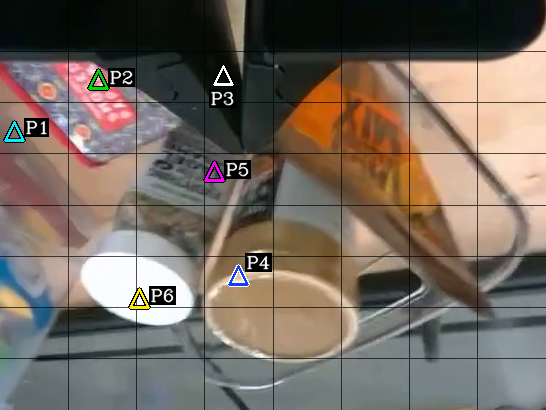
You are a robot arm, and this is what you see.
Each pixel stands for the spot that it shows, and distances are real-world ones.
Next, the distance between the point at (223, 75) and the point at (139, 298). Best guess: 10.3 centimeters.
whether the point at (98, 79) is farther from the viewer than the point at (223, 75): yes
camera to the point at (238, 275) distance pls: 12.3 centimeters from the camera.
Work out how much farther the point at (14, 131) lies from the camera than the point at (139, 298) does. by 8.2 centimeters
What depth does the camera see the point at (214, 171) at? Its depth is about 15.2 centimeters.
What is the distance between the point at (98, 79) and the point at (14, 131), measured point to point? Estimated: 11.0 centimeters.
